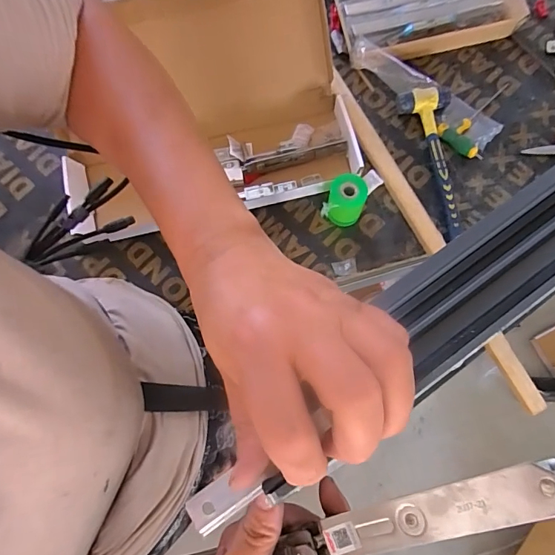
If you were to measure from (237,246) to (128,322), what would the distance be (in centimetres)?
19.8

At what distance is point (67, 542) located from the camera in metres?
0.221

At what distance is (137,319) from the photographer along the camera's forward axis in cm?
39.8

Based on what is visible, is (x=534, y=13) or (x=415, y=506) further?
(x=534, y=13)

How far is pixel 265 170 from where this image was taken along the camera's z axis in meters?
0.643

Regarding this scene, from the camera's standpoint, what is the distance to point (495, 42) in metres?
0.696

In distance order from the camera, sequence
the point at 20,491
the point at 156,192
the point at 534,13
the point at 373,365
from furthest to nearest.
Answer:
1. the point at 534,13
2. the point at 156,192
3. the point at 20,491
4. the point at 373,365

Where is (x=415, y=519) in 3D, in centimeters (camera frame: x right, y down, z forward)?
(6.9, 12.1, 19.1)

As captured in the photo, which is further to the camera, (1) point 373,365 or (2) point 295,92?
(2) point 295,92

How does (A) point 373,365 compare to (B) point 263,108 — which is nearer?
(A) point 373,365

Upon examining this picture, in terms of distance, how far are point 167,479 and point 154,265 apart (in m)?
0.339

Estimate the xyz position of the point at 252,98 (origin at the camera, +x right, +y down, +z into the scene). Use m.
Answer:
(-0.034, -0.261, 0.661)

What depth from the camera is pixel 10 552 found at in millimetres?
193

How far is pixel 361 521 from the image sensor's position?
209 mm

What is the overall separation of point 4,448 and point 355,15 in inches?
29.48

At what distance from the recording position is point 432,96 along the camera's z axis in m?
0.643

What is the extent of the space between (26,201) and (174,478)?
1.716 ft

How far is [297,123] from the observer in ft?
2.183

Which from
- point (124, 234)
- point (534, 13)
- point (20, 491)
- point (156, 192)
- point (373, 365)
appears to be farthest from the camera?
point (534, 13)

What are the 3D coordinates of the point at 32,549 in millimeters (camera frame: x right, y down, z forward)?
(-122, 137, 202)

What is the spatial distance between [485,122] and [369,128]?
18.1cm

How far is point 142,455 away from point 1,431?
0.535 ft

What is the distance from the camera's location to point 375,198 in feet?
2.065
